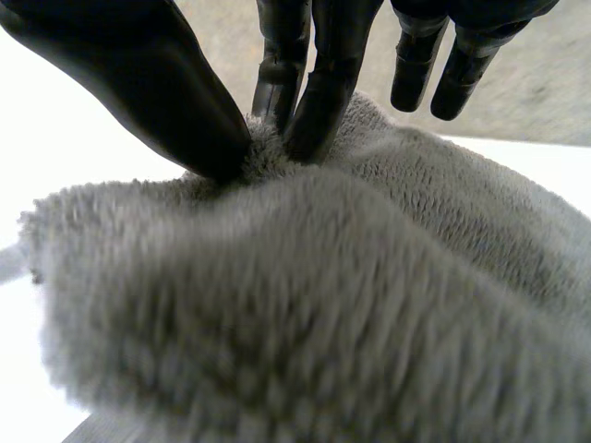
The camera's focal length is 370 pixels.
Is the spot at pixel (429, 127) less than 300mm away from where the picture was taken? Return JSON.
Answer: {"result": false}
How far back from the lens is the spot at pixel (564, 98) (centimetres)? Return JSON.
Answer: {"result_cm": 52.6}
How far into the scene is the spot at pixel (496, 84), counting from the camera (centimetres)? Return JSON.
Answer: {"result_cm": 56.4}
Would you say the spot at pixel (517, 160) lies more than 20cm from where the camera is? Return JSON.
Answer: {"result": true}
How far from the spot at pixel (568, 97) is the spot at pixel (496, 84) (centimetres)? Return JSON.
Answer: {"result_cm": 9.7}
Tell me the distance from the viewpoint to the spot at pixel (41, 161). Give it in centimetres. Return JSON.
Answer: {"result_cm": 58.3}
